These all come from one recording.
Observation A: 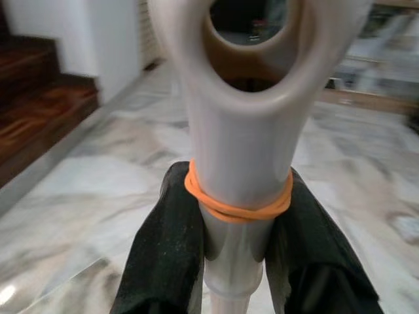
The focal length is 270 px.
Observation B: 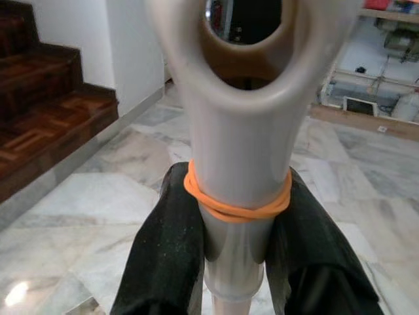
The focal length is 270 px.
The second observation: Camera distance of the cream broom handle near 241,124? 6.9 centimeters.
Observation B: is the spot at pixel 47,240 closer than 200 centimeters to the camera Yes.
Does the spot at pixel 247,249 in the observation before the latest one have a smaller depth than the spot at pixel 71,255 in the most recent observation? Yes.
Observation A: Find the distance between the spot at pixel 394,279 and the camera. 84.6 centimeters.
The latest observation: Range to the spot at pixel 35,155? 92.9 centimeters.
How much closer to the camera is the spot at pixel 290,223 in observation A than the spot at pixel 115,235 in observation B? 83.3 centimeters.
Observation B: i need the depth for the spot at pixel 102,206 99.2 centimeters.
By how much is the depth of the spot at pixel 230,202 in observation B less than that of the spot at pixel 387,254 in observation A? 85.1 centimeters.
